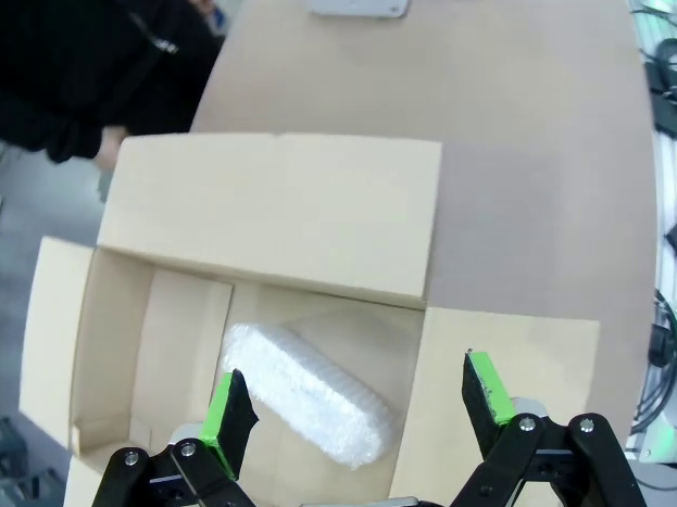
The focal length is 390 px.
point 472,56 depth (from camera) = 42 cm
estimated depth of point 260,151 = 33 cm
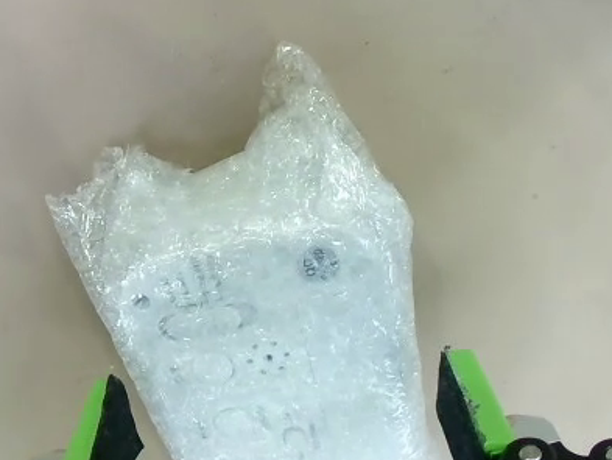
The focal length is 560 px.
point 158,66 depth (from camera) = 16 cm
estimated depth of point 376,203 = 13 cm
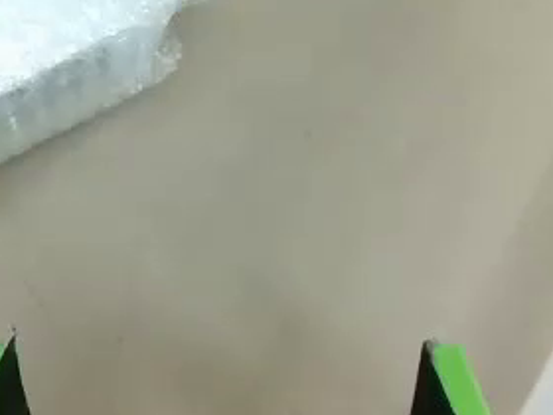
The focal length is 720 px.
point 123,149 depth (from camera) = 25 cm
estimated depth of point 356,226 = 27 cm
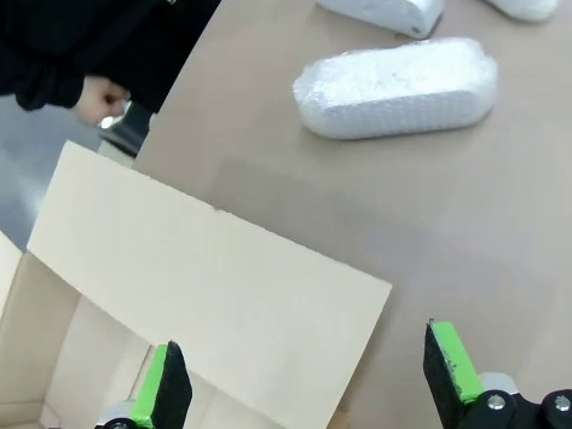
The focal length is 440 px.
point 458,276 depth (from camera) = 36 cm
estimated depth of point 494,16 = 39 cm
